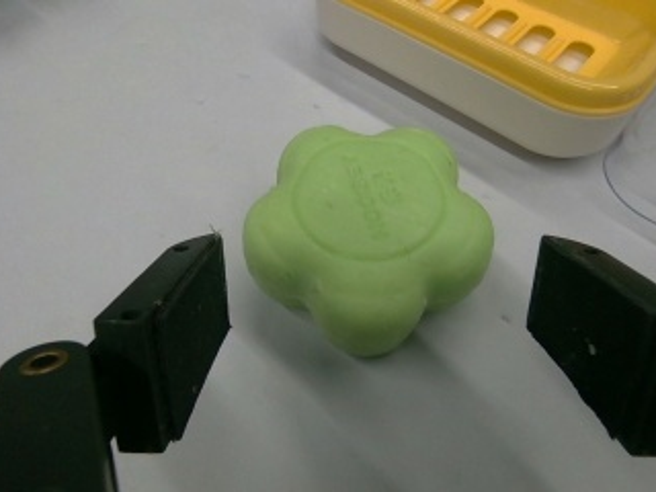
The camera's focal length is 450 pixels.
Next, the distance between the spot at (x=302, y=413) and the flower-shaped green soap seen at (x=370, y=234).
A: 1.6 cm
B: 5.2 cm
C: 2.9 cm
-> B
Distance of the flower-shaped green soap seen at (x=370, y=234) from the lens?
A: 5.4 cm
B: 2.8 cm
C: 1.4 cm
D: 10.5 cm
-> D
I'd like to know which is nearer the camera: the spot at (x=228, y=396) or the spot at (x=577, y=374).
A: the spot at (x=577, y=374)
B: the spot at (x=228, y=396)
-> A
Any idea how far the spot at (x=523, y=33) is from the spot at (x=228, y=396)?
A: 18.2 cm
B: 32.5 cm
C: 10.2 cm
D: 5.7 cm
-> A
Checking: how far is the spot at (x=523, y=33) from my camera right now?
A: 3.2 cm
B: 18.5 cm
C: 5.8 cm
D: 10.3 cm
-> B
Where along the depth axis is the spot at (x=357, y=232), counting from the camera?
A: 18.4 cm
B: 10.6 cm
C: 32.1 cm
-> B
Work out how far the spot at (x=357, y=232) is from the spot at (x=577, y=374).
A: 5.4 cm
B: 9.5 cm
C: 3.0 cm
-> A
Which has the larger depth value, the spot at (x=62, y=76) or the spot at (x=363, y=312)?
A: the spot at (x=363, y=312)
B: the spot at (x=62, y=76)
-> B
